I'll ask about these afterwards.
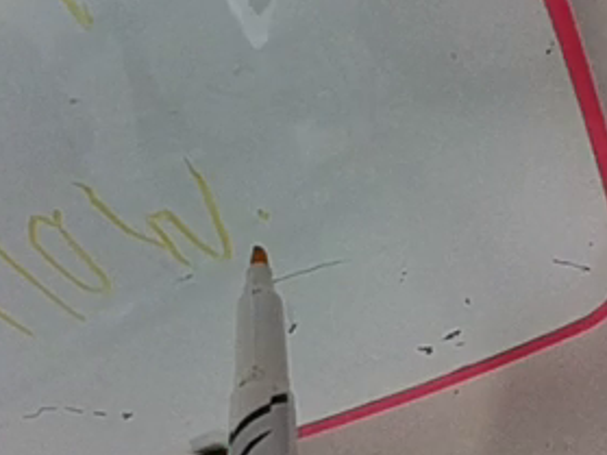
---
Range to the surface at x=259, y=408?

107 mm.

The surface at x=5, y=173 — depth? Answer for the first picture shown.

197 mm.

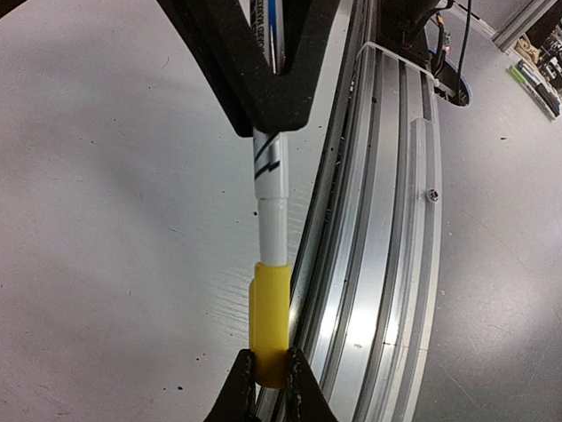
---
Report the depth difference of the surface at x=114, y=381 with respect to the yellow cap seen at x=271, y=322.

55 mm.

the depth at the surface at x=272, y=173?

84 mm.

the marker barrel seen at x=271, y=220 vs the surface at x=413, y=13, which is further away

The surface at x=413, y=13.

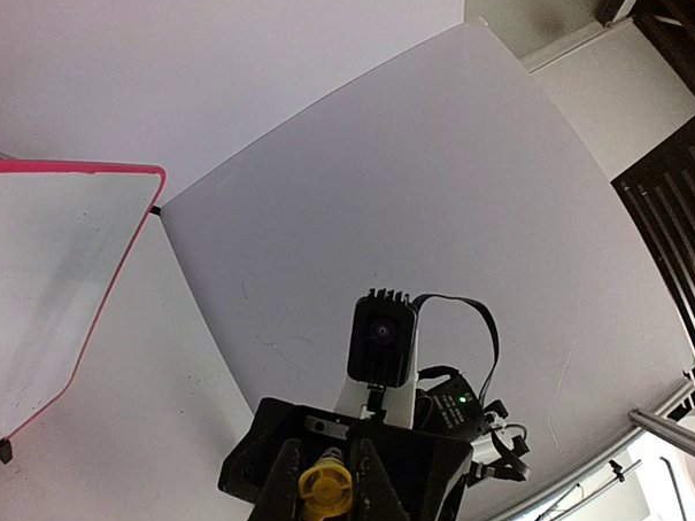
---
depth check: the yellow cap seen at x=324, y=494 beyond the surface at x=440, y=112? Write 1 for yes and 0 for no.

0

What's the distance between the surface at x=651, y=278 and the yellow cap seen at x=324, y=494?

932 mm.

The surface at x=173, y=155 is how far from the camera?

782 mm.

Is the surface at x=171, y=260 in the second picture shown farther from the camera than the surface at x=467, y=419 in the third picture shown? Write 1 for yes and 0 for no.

0

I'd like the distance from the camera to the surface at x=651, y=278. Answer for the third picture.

703 mm.

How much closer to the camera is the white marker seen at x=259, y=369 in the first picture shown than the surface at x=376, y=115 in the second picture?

136 mm.

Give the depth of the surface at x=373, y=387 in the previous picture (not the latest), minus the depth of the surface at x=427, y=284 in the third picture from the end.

-58 mm.

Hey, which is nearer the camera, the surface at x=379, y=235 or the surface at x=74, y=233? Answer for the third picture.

The surface at x=74, y=233.

